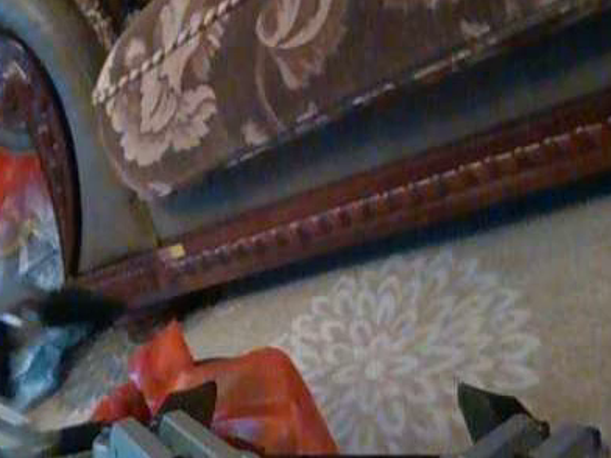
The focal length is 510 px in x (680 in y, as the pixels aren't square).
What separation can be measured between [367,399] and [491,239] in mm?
307

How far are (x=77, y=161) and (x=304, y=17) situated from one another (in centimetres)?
51.5

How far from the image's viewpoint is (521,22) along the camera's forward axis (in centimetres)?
57.7

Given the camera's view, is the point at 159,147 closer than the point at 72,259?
Yes

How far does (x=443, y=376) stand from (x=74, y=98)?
70.1 cm

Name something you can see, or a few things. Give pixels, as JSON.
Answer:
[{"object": "bag", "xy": [233, 399]}]

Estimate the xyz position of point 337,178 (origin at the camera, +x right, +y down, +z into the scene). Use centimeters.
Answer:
(5.2, -6.2, 82.6)

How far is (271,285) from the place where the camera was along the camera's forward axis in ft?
3.41

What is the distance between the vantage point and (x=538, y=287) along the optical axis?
0.72m

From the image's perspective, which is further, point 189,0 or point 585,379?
point 189,0

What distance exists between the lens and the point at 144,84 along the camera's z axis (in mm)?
759

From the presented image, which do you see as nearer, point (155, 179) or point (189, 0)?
point (189, 0)

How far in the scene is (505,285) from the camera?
0.75 m

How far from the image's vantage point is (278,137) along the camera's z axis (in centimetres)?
72.7

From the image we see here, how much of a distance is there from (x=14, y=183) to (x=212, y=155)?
2.063 feet

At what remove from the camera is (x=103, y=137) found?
821 millimetres

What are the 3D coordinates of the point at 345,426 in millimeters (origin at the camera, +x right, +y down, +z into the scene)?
(55, 203, 694)

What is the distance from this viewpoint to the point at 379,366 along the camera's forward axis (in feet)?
2.46
